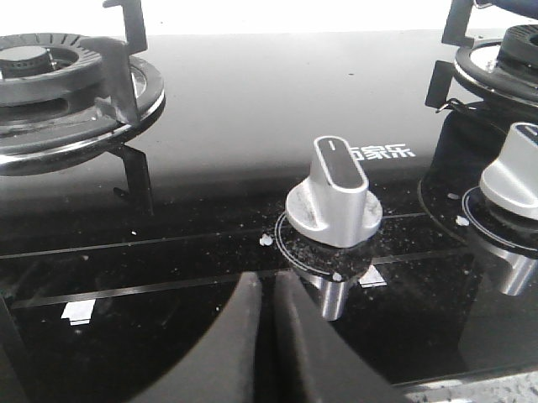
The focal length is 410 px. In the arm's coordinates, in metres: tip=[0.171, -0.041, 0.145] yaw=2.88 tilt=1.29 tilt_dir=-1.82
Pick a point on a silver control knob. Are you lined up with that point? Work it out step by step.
Silver control knob: pixel (335, 197)
Going straight down, the gripper lands at: (266, 374)
Offset right in the image ~ 0.026 m
Offset up in the image ~ 0.054 m
Image right, in the arm's axes = (cos(yaw), sin(yaw)) = (cos(2.88), sin(2.88)) = (-0.966, 0.259)
Image up, in the arm's axes = (-sin(yaw), cos(yaw)) = (-0.259, -0.966)
Move = offset right * image right + offset up * image up = 0.026 * (-0.966, 0.259) + 0.054 * (-0.259, -0.966) = (-0.039, -0.045) m
Goal = tip + move = (0.171, -0.041) + (-0.039, -0.045) = (0.132, -0.086) m
Distance to move = sqrt((-0.039)**2 + (-0.045)**2) = 0.060 m
Lined up (within 0.02 m)? 0.060 >= 0.02, so no
